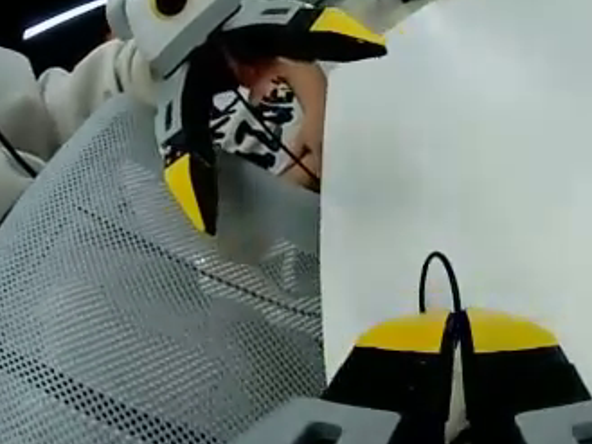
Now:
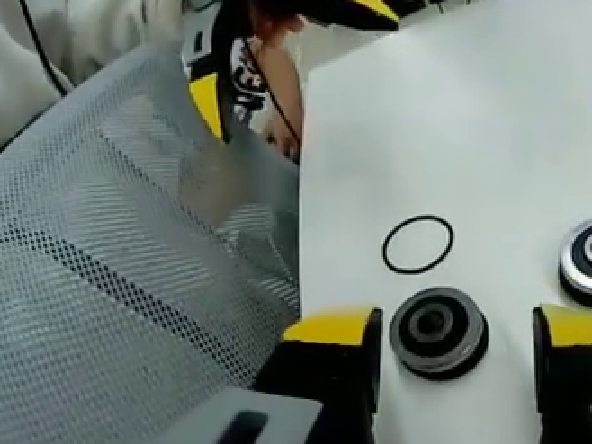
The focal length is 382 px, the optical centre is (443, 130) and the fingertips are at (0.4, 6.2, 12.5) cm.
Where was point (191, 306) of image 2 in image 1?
[198, 417]
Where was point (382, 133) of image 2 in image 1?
[408, 141]
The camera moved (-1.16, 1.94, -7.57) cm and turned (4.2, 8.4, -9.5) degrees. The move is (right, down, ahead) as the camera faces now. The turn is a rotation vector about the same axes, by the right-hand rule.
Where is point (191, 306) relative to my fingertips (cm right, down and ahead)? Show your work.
Match in image 1: (198, 417)
Lens distortion: too large to triangulate
Estimated depth ≈ 15.9 cm
Right of the camera ≈ -13.8 cm
Down from the camera ≈ 9.6 cm
From the fingertips = (right, down, depth) − fingertips = (-13.8, 9.6, 15.9) − (0.4, 6.2, 12.5) = (-14.2, 3.4, 3.4) cm
If I closed now, would that point be between the fingertips? no
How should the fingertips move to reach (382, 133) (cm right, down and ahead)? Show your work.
Match in image 1: (408, 141)
Lens distortion: small
With the camera's turn undone = (408, 141) rotated by (-4.2, -8.4, 9.5) degrees = (347, 159)
Parallax in x = 347 − 382 = -35 px
Pixels from centre = 347 − 443 = -96 px
Depth = (focal length × move right − pixels from centre × move ahead) ÷ parallax = (382 × (-1.16) − (-96) × (-7.57)) ÷ (-35) = (-443.12 − 726.72) ÷ (-35) = -1169.84 ÷ (-35) = 33.4 cm
Right of the camera = (x − centre x) × depth ÷ focal length = (382 − 443) × 33.4 ÷ 382 = -5.3 cm
Down from the camera = (y − centre y) × depth ÷ focal length = (133 − 130) × 33.4 ÷ 382 = 0.3 cm
From the fingertips = (right, down, depth) − fingertips = (-5.3, 0.3, 33.4) − (0.4, 6.2, 12.5) = (-5.7, -5.9, 20.9) cm
If I closed now, would that point be between the fingertips? no
